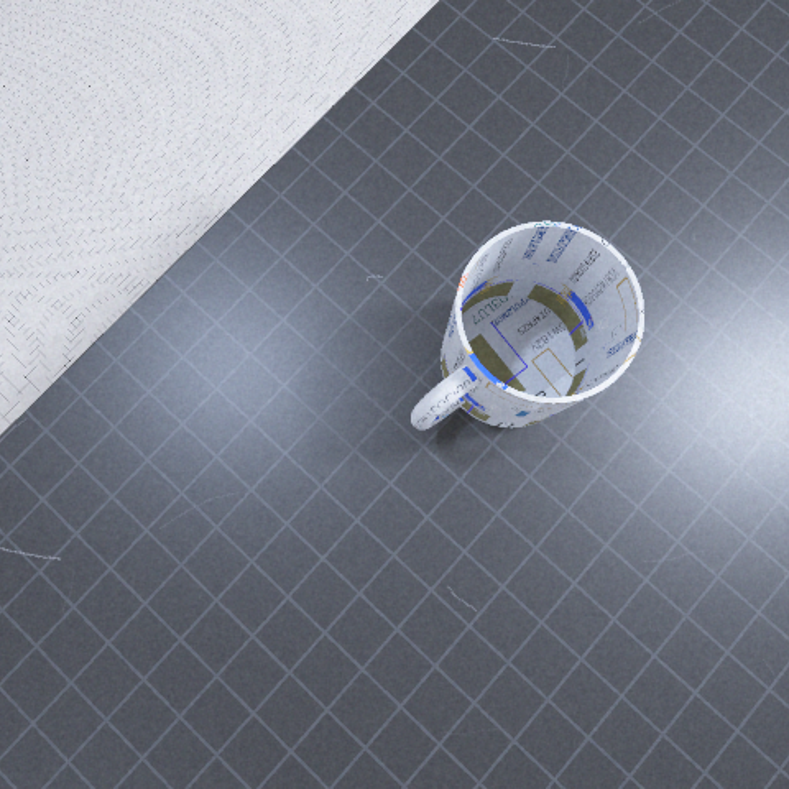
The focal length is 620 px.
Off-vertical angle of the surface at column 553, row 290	0°
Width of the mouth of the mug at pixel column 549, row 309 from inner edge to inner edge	70 mm
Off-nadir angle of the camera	9°
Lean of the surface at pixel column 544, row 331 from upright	90°
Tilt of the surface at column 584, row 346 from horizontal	90°
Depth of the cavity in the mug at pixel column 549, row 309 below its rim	89 mm
